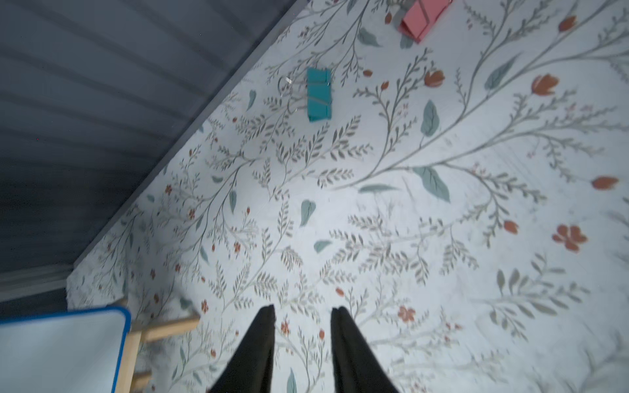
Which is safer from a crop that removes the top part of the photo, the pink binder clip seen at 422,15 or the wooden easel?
the wooden easel

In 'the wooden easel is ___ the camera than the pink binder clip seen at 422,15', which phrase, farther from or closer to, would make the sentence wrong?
closer to

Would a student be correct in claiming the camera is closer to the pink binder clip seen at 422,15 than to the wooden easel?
yes

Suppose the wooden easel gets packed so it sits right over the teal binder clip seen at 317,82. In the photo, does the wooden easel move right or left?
right

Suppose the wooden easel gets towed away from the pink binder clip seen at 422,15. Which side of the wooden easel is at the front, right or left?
left

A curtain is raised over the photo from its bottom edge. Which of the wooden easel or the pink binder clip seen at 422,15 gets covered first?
the wooden easel

